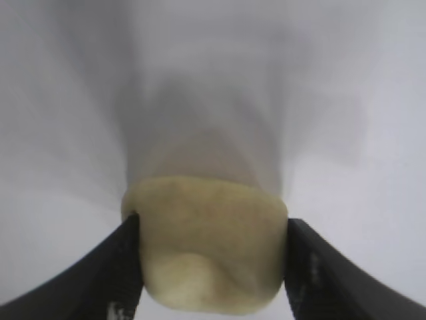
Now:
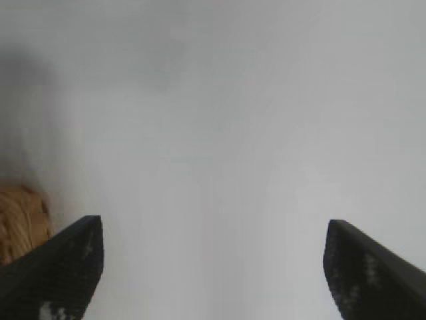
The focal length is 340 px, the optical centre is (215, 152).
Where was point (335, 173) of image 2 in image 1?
out of view
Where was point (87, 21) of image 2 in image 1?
out of view
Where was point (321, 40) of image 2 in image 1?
out of view
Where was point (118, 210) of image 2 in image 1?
out of view
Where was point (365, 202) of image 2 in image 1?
out of view
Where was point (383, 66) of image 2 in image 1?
out of view
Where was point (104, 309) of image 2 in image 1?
out of view
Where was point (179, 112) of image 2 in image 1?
out of view
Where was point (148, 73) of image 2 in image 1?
out of view
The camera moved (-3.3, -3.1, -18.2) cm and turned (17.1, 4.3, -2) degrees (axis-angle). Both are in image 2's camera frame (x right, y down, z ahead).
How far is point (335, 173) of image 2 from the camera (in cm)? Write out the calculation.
Same point in image 1: out of view, so can't triangulate
Depth ≈ 31.4 cm
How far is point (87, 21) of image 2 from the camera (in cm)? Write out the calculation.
Same point in image 1: out of view, so can't triangulate
Depth ≈ 30.0 cm
